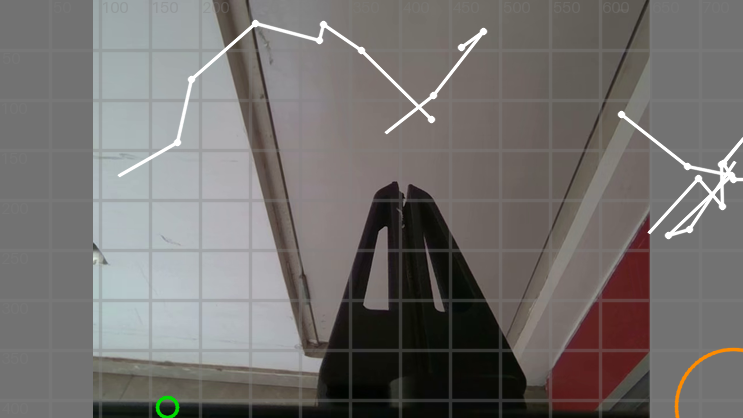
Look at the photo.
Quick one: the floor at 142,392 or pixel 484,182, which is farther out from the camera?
The floor at 142,392
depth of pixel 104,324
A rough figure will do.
1.02 metres
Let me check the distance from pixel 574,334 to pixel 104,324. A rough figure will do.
1.21 metres
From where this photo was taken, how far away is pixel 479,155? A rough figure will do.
0.62 metres
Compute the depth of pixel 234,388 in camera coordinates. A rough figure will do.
1.15 metres
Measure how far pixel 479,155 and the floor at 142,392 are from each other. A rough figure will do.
1.22 metres
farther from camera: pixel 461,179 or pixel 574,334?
Pixel 574,334
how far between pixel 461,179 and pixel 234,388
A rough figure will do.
0.97 metres
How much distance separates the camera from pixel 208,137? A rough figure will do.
0.61 metres
